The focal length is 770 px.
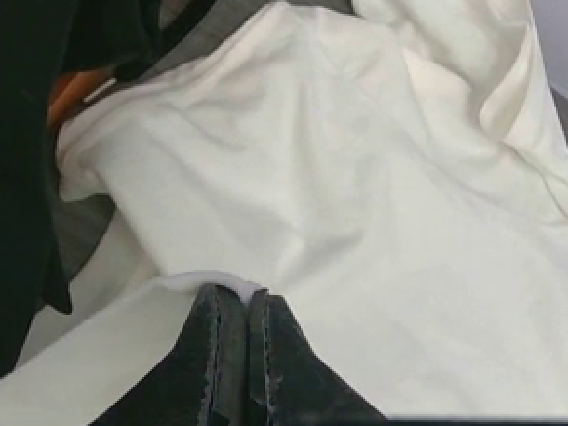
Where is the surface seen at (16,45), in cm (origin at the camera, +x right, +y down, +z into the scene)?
(-8.9, -5.6, 25.4)

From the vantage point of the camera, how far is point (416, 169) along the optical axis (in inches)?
16.36

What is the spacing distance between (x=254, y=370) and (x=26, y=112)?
0.182 meters

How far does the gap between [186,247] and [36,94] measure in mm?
119

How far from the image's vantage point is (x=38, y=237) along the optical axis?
0.863 feet

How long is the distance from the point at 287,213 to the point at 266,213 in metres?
0.011

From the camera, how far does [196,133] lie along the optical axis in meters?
0.373

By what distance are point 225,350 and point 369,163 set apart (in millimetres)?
302

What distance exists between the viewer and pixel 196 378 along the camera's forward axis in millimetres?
99

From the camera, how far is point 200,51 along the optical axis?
40.3 centimetres

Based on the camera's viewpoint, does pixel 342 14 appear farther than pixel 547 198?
No

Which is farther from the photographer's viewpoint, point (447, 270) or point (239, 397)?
point (447, 270)

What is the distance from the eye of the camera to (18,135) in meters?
0.257

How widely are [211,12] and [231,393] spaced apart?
34.5 centimetres

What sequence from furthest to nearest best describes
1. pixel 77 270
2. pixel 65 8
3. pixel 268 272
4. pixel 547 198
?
pixel 547 198 > pixel 268 272 > pixel 77 270 > pixel 65 8

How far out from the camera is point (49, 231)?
0.265 meters

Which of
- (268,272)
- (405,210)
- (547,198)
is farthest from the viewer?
(547,198)

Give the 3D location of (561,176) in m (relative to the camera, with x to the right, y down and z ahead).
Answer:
(0.159, -0.021, 0.443)

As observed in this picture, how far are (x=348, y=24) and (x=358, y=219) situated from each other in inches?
4.20

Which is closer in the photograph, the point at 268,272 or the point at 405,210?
the point at 268,272

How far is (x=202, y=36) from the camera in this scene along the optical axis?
406mm

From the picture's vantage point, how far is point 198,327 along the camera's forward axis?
123 millimetres

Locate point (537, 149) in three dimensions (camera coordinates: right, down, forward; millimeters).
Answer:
(141, -35, 430)
